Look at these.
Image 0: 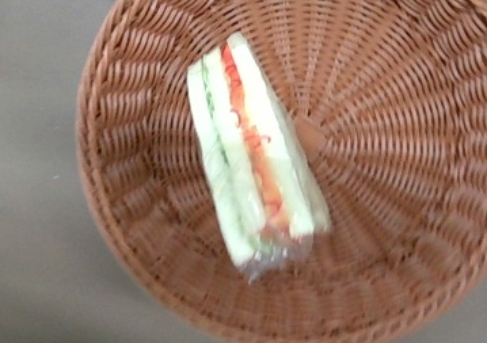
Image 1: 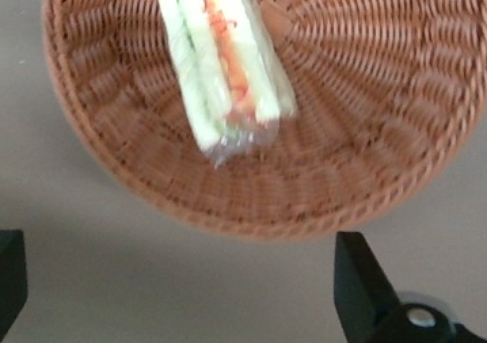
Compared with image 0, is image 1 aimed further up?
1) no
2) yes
1
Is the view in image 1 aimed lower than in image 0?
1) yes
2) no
1
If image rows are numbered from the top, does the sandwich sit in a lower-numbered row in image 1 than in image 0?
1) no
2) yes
2
